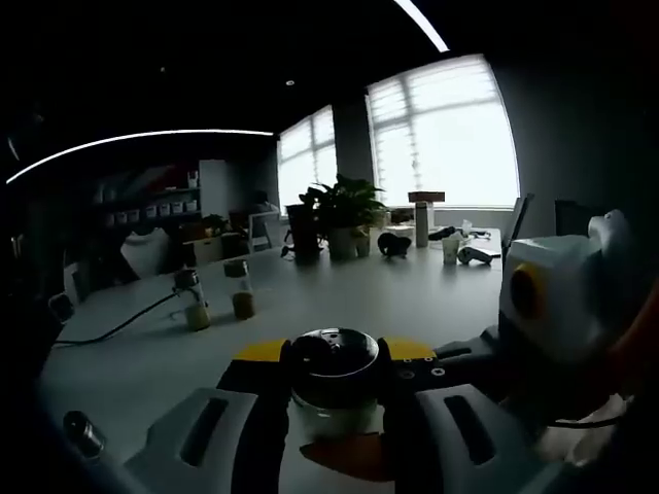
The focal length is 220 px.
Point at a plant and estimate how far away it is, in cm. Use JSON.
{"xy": [346, 205], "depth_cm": 87.9}
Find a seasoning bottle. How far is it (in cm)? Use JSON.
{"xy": [237, 272], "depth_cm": 40.2}
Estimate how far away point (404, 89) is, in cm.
204.5
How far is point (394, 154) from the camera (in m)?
2.384
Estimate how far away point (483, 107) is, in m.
1.457
